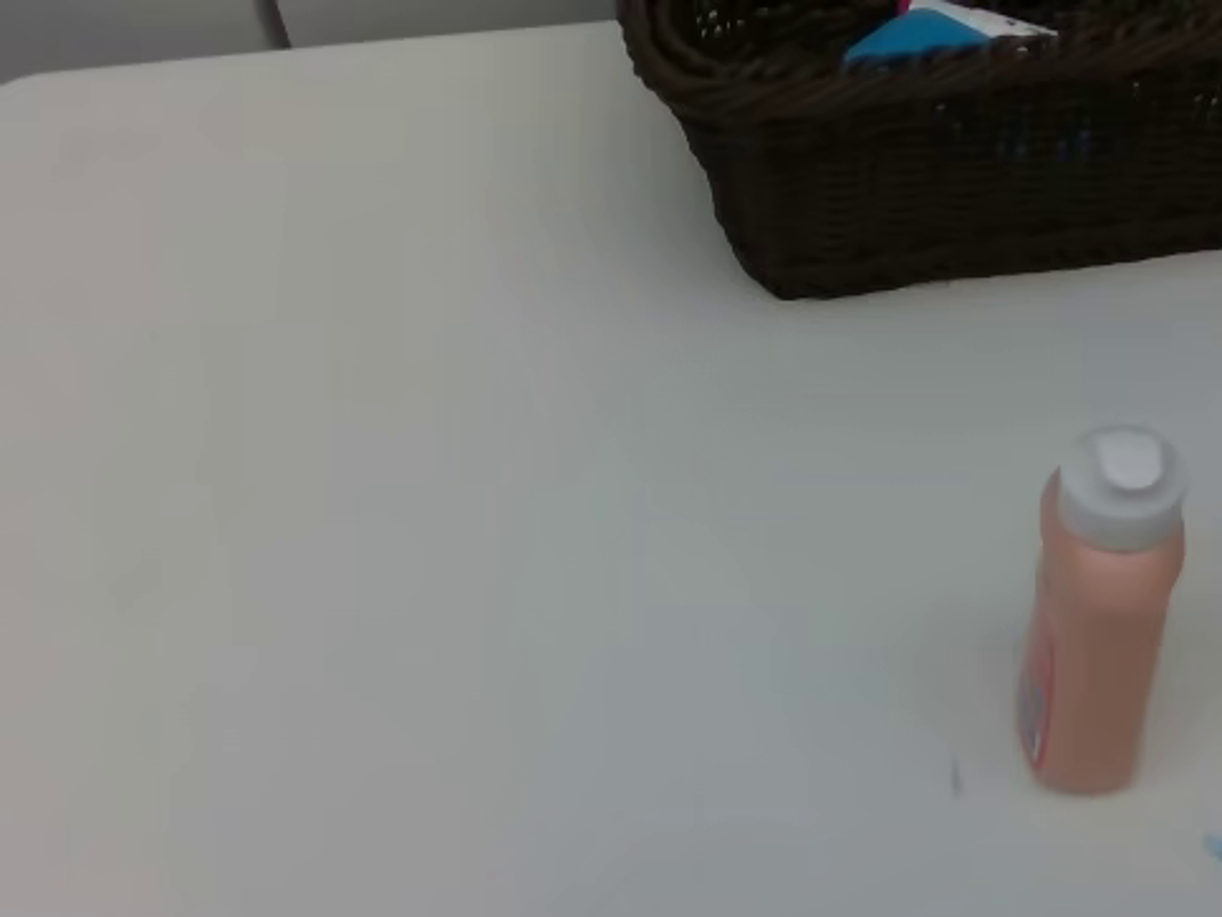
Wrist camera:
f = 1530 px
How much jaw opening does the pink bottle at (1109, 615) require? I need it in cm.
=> 3.3cm
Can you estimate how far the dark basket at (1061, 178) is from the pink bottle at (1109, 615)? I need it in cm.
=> 20.9cm
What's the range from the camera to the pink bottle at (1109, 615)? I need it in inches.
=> 14.0in
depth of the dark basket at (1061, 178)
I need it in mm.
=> 507mm
